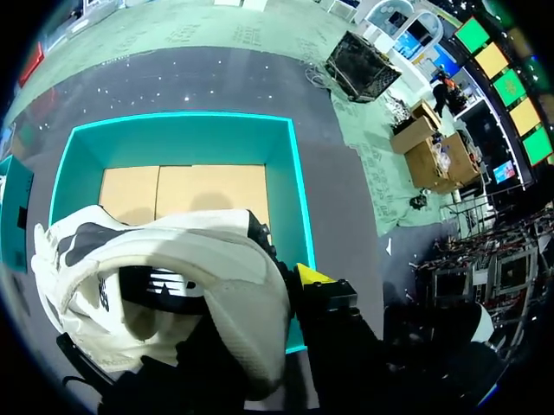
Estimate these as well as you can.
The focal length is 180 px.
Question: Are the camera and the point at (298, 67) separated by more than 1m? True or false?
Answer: true

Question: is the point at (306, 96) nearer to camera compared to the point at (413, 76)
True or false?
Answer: true

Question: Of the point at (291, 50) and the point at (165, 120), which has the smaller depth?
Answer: point at (165, 120)

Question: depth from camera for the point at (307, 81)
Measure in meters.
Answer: 1.71

